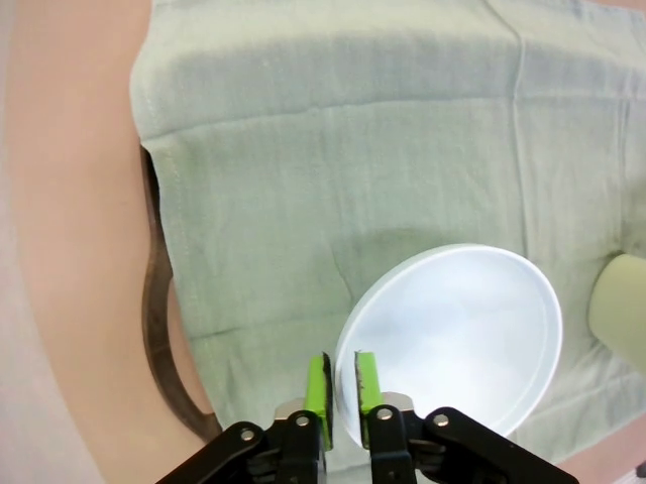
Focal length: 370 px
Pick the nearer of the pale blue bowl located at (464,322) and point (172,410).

The pale blue bowl located at (464,322).

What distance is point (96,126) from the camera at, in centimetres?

15.9 cm.

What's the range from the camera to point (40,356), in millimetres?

172 mm.

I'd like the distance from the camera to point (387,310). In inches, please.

6.2 in.

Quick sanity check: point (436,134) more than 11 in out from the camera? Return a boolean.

False

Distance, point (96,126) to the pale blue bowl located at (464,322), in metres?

0.212 m.

